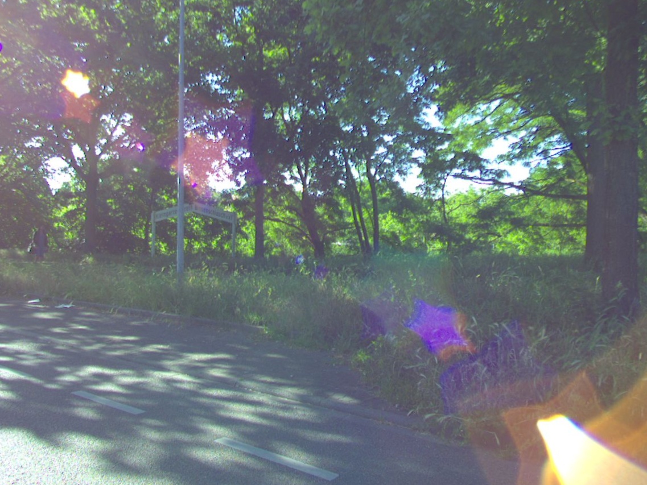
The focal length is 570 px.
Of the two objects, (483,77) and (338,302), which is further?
(483,77)

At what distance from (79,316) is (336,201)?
12.1m

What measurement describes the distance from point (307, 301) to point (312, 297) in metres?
0.41

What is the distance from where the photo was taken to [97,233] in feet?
87.1

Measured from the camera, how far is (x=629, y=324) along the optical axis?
5.37 metres

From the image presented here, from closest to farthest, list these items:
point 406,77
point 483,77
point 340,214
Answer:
point 406,77
point 483,77
point 340,214

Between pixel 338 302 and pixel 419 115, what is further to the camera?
pixel 419 115

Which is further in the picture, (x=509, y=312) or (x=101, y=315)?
(x=101, y=315)

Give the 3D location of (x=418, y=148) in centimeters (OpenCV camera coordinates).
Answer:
(372, -366, 2314)

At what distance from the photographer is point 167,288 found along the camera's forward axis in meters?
10.4

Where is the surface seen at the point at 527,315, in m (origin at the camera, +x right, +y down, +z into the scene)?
(1.94, 0.69, 5.86)

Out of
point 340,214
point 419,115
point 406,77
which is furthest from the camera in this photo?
point 340,214

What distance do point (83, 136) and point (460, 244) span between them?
15.5 m

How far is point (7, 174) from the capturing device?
3003 cm

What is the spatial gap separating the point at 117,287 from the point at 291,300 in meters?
4.24

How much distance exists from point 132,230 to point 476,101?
1896cm

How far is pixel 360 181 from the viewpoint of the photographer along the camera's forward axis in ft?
77.9

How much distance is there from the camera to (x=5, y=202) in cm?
3088

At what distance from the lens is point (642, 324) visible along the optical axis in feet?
18.1

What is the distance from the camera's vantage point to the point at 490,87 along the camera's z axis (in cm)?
831

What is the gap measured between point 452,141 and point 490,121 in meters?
5.51

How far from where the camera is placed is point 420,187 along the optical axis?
2472 cm

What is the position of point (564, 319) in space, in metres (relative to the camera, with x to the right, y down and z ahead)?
(2.39, 0.74, 6.15)
